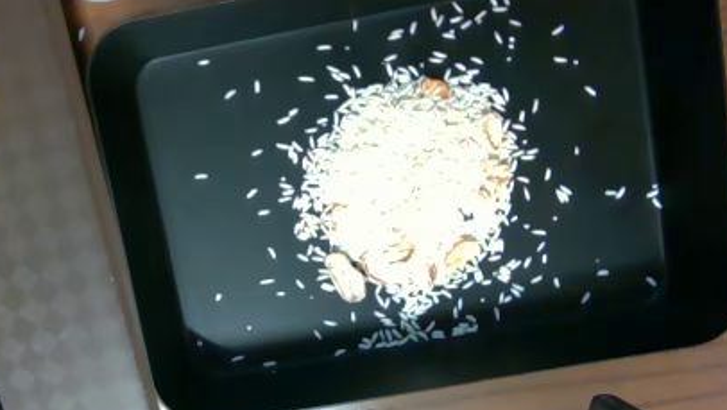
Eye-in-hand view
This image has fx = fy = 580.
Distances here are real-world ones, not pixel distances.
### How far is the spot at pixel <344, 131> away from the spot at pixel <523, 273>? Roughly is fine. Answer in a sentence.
The estimated distance from the spot at pixel <523, 273> to the spot at pixel <344, 131> is 116 millimetres.

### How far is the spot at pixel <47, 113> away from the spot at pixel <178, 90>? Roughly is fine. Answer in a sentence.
The estimated distance from the spot at pixel <178, 90> to the spot at pixel <47, 113> is 68 millimetres.

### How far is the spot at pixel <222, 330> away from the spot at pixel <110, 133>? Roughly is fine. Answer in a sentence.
The estimated distance from the spot at pixel <110, 133> to the spot at pixel <222, 330> is 115 millimetres.

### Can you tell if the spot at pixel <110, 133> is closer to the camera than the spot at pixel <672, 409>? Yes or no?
yes

